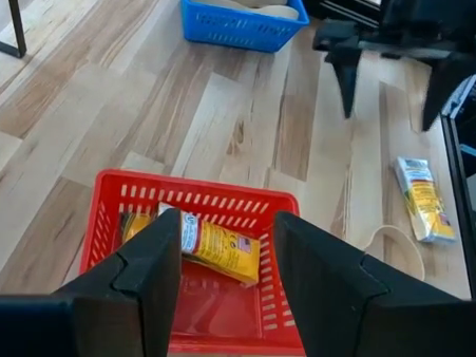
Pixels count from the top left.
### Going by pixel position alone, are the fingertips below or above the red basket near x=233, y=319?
Above

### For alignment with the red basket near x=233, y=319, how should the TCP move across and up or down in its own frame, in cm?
1.9cm right, 14.3cm down

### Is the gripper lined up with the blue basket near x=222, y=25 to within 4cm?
No

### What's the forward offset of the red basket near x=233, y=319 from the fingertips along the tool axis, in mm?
~111mm

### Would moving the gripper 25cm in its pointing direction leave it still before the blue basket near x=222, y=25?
Yes

